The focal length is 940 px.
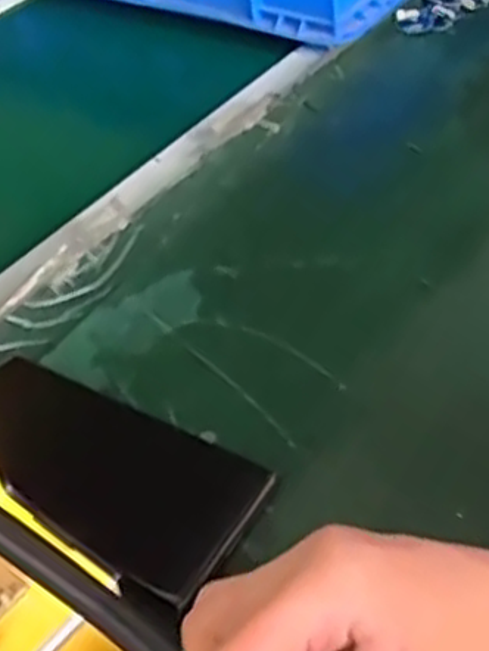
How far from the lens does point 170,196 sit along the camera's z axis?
57.3cm

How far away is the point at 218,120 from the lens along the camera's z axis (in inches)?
24.94

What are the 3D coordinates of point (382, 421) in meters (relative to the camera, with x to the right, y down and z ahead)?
(0.065, 0.045, 0.452)

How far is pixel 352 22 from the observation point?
2.309 feet

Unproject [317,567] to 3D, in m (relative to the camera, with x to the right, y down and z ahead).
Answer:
(0.021, 0.069, 0.280)

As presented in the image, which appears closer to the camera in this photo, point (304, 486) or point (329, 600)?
point (329, 600)

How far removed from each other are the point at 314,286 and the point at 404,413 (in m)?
0.10

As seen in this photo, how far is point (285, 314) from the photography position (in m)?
0.51

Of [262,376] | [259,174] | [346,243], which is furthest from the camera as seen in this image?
[259,174]

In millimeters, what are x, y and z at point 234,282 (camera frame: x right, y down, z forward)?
(-5, -25, 534)

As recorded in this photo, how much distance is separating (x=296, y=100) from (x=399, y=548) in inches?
16.62

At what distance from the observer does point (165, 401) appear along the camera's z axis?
469mm

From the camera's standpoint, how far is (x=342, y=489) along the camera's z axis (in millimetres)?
423

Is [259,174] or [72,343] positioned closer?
[72,343]

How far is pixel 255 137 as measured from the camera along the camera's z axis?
2.038 ft

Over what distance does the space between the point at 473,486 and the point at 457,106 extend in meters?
0.32

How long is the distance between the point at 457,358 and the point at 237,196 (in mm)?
182

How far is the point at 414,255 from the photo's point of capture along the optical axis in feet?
1.74

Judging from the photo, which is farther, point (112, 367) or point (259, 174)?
point (259, 174)

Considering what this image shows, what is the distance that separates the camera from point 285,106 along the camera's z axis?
64.0 centimetres

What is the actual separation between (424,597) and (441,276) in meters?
0.28

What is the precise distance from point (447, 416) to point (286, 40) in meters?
0.38

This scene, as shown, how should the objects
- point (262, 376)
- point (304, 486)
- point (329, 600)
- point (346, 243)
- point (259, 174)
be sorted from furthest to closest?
1. point (259, 174)
2. point (346, 243)
3. point (262, 376)
4. point (304, 486)
5. point (329, 600)
